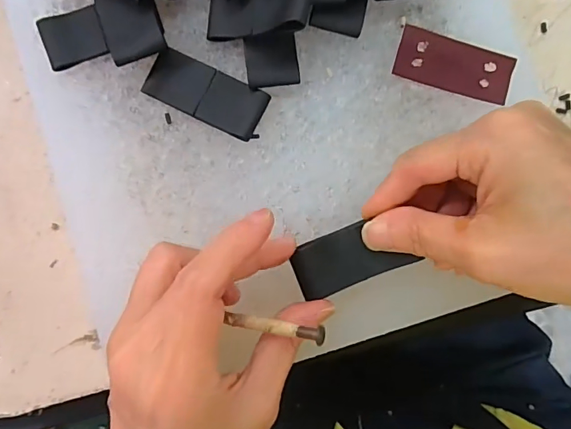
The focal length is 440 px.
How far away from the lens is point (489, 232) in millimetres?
167

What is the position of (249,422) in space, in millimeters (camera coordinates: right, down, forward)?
(-15, 85, 190)

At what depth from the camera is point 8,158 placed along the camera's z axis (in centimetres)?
24.9

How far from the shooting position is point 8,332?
0.251 meters

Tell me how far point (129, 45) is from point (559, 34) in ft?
0.774

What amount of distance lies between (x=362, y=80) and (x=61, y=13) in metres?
0.162

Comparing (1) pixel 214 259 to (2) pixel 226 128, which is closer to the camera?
(1) pixel 214 259

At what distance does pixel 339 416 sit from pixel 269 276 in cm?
16.5

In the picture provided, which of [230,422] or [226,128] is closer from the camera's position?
[230,422]

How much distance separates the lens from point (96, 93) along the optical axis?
0.228 m

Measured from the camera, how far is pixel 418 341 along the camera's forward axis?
0.324 m

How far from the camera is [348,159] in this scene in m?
0.229

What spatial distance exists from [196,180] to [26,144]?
0.105 metres

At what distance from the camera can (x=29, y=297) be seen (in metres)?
0.251

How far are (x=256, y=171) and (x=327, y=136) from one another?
0.136 ft

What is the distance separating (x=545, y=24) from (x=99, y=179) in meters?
0.261

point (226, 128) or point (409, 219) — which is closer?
point (409, 219)

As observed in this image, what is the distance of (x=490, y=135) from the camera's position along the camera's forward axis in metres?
0.161

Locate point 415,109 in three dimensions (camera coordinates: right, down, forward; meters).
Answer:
(0.068, -0.055, 0.228)

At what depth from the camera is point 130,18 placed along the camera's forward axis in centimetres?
21.6

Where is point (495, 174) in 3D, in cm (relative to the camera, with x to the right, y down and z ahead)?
(7.7, -1.5, 16.1)

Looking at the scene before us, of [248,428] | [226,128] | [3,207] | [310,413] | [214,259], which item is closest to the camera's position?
[214,259]

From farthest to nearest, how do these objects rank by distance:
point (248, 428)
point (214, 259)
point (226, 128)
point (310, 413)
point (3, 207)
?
point (310, 413) → point (3, 207) → point (226, 128) → point (248, 428) → point (214, 259)
